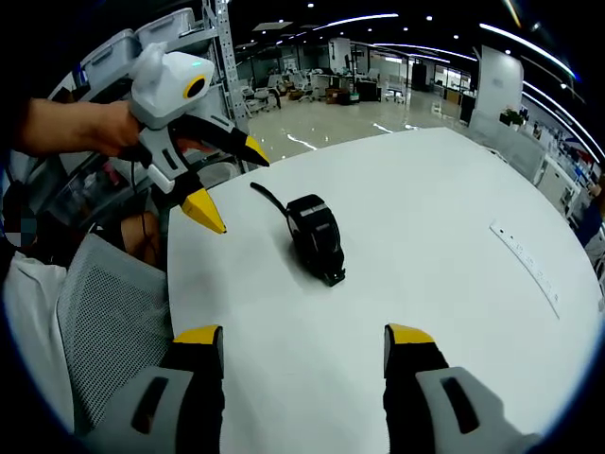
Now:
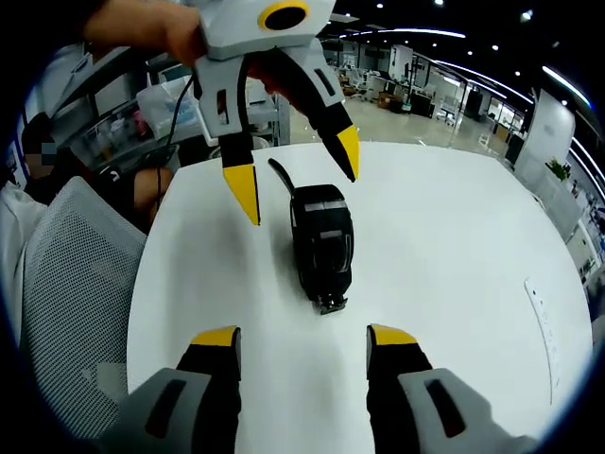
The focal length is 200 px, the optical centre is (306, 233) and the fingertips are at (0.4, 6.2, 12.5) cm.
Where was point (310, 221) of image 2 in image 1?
[306, 222]
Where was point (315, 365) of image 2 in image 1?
[330, 327]
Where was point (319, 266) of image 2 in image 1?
[320, 249]
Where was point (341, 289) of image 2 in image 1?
[340, 264]
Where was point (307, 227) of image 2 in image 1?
[305, 226]
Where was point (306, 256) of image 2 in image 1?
[308, 246]
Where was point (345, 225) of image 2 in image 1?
[330, 219]
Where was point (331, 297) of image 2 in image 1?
[333, 272]
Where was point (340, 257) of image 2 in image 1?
[333, 241]
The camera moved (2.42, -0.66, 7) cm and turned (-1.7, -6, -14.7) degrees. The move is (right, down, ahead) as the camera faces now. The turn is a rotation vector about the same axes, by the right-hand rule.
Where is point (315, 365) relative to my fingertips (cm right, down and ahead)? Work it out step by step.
In image 1: (330, 327)
Lens distortion: too large to triangulate
Depth ~ 14.4 cm
Right of the camera ~ 0.7 cm
Down from the camera ~ 11.3 cm
From the fingertips = (right, down, depth) - fingertips = (0.7, 11.3, 14.4) - (0.4, 6.2, 12.5) = (0.3, 5.1, 1.9) cm
Is that point where the fingertips would close? no
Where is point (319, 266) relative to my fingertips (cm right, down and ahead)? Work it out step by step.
In image 1: (320, 249)
Lens distortion: small
With the camera's turn undone = (320, 249) rotated by (1.7, 6, 14.7) degrees = (337, 249)
Shift in x = 337 - 319 = 18 px
Pixels from centre = 337 - 306 = 31 px
Depth = (focal length * move right - pixels from centre * move ahead) / shift = (200 * 2.42 - 31 * 7) / 18 = (484 - 217) / 18 = 267 / 18 = 14.8 cm
Right of the camera = (x - centre x) * depth / focal length = (319 - 306) * 14.8 / 200 = 1.0 cm
Down from the camera = (y - centre y) * depth / focal length = (266 - 233) * 14.8 / 200 = 2.4 cm
From the fingertips = (right, down, depth) - fingertips = (1.0, 2.4, 14.8) - (0.4, 6.2, 12.5) = (0.6, -3.8, 2.3) cm
Is that point where the fingertips would close? no
